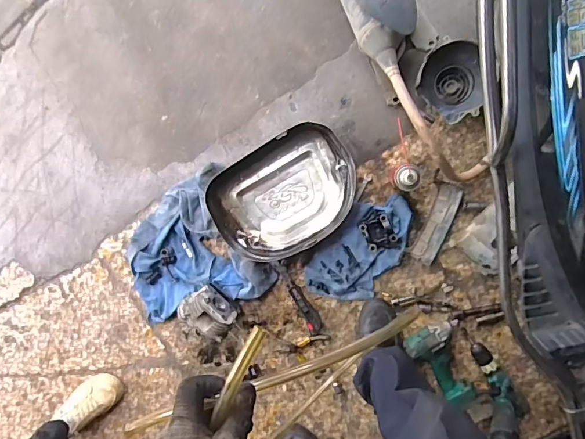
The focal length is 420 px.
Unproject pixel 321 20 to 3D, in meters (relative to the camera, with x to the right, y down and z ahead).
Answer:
(0.073, -0.510, 1.081)

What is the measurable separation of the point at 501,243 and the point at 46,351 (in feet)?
4.131

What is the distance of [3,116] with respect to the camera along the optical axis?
1321mm

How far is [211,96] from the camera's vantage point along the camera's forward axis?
1.139m

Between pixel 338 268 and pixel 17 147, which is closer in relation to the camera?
pixel 338 268

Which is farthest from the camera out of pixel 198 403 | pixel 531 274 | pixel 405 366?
pixel 405 366

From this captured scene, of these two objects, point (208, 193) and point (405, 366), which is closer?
point (405, 366)

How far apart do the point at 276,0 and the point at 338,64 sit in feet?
0.793

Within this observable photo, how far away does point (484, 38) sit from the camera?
0.524 meters

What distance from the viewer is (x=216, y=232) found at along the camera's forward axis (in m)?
1.120

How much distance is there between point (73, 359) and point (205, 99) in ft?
2.769

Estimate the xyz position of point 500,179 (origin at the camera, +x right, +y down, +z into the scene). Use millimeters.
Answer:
(289, -55, 587)

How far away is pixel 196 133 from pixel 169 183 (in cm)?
15.4

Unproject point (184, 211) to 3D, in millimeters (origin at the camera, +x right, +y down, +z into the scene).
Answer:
(-284, -21, 1113)

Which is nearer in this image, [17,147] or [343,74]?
[343,74]

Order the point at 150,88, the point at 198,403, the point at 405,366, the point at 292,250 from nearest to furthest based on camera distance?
the point at 198,403 → the point at 405,366 → the point at 292,250 → the point at 150,88

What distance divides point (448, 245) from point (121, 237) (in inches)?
34.76

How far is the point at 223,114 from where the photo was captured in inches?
44.29

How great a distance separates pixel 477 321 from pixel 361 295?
0.305 m

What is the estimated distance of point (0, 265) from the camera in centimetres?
124.8

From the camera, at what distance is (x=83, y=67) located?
1264 mm

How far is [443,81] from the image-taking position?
3.357 feet

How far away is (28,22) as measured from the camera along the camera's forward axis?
1.362 meters
